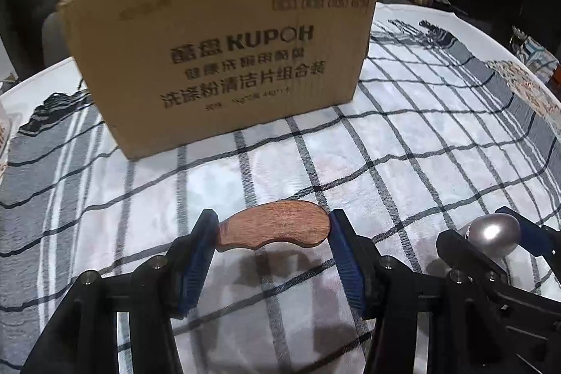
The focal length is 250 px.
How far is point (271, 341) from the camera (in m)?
0.117
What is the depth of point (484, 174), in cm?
19.0
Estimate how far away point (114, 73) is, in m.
0.136
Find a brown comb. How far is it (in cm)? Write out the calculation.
Pixel: (301, 222)
Opposite edges: (219, 227), (329, 222)
Size in pixels = √((329 - 219)² + (227 - 222)²) = 110 px
Actual size ≈ 5.3 cm
Depth = focal length × actual size / size in pixels = 250 × 5.3 / 110 = 12.0 cm
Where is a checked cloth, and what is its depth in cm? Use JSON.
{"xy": [434, 144], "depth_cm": 21.7}
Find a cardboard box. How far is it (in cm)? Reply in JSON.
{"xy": [194, 44], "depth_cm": 14.6}
